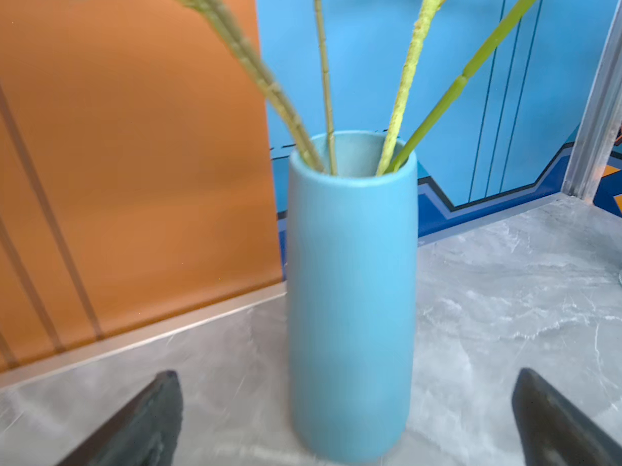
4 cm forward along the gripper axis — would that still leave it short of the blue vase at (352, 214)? yes
